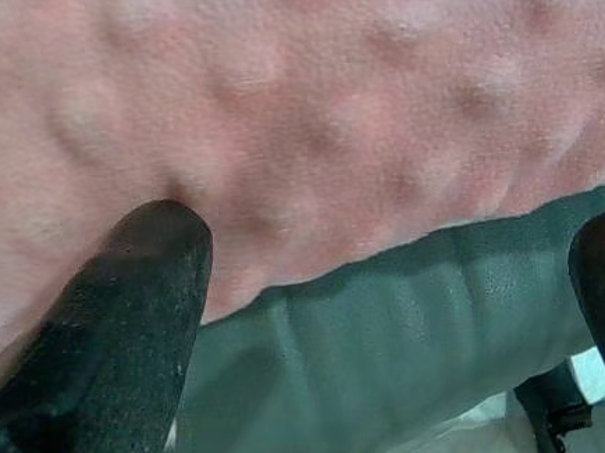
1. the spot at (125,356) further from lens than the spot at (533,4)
No.
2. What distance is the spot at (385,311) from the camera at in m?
0.188 meters.
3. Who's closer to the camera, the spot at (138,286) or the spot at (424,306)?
The spot at (138,286).
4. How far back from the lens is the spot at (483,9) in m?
0.091 meters.
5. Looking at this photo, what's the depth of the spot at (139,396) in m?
0.072 meters.
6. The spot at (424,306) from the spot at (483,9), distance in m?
0.118 meters.
